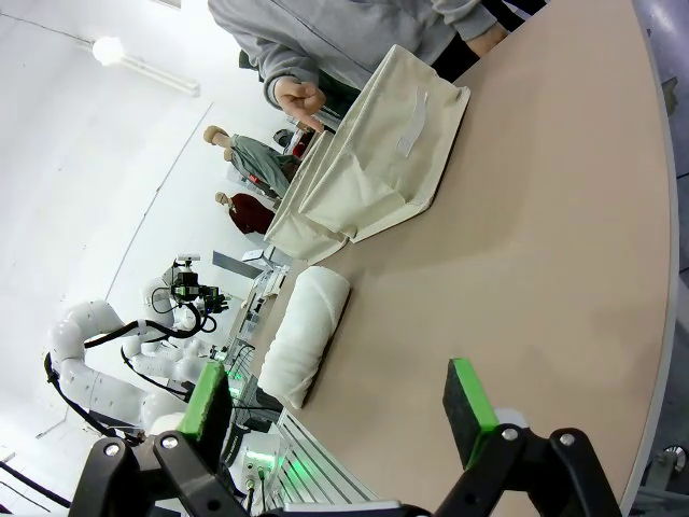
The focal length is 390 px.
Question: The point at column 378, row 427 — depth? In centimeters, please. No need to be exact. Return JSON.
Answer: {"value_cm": 36}

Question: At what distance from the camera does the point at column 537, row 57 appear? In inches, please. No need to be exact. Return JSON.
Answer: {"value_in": 15}

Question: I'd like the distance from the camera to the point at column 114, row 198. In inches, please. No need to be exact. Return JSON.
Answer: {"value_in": 181}

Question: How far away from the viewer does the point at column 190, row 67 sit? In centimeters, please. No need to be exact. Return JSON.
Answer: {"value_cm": 527}

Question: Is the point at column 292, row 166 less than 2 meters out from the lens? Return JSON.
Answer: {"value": false}

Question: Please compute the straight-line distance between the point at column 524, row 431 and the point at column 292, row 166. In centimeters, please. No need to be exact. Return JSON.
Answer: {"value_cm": 314}

